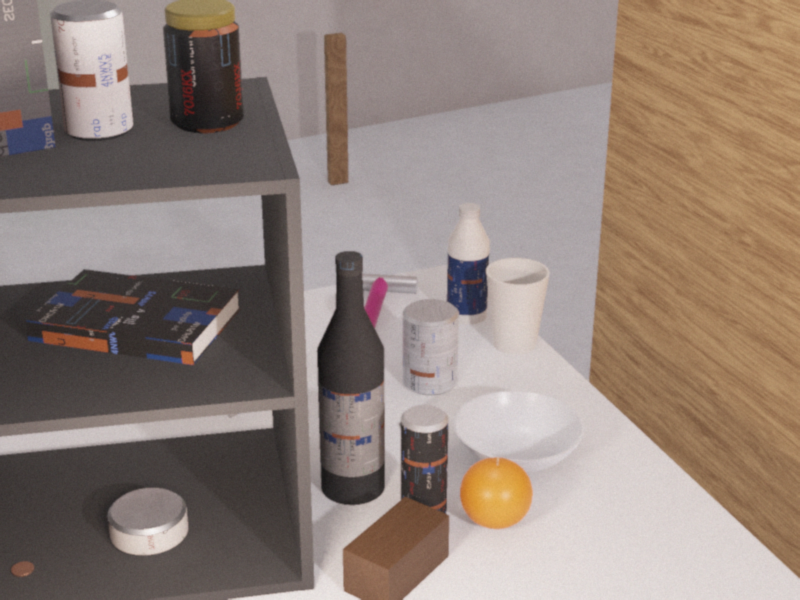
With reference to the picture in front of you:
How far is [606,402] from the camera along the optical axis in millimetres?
1729

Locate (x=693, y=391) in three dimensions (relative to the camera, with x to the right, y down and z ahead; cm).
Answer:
(45.3, 14.1, 202.9)

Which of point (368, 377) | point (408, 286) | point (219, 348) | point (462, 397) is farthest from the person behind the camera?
point (408, 286)

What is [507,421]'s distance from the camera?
1662 mm

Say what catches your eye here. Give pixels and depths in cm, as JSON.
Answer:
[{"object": "bottle", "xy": [351, 394], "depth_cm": 145.8}, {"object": "can", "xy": [92, 69], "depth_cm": 123.0}]

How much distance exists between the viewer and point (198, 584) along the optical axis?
4.528ft

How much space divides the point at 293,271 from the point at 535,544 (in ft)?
1.502

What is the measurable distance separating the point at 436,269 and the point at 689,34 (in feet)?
1.732

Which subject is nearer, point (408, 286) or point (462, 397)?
point (462, 397)

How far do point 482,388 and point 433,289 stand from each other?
300 mm

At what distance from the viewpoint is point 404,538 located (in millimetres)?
1381

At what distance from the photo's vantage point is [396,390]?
1.755 m

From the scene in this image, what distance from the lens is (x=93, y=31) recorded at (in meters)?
1.215

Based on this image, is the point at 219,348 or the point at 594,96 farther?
the point at 594,96

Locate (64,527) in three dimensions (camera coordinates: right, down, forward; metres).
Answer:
(-0.374, 0.254, 1.467)

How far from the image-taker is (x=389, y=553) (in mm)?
1358

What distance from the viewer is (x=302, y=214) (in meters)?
3.813

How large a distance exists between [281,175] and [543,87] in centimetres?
370.3
